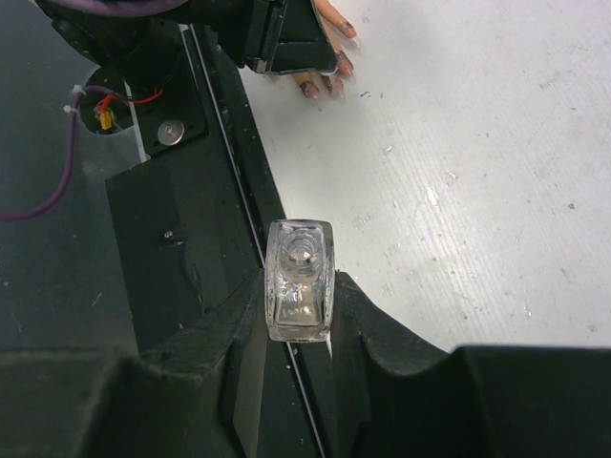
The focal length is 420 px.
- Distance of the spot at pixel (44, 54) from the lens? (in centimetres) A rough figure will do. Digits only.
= 50
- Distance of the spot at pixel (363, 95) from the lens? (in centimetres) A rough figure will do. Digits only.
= 39
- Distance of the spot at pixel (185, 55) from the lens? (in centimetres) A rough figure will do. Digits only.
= 44
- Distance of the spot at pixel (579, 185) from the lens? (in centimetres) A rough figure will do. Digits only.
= 33
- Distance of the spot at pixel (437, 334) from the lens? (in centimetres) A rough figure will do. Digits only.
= 33
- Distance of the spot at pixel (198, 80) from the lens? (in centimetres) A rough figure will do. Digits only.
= 43
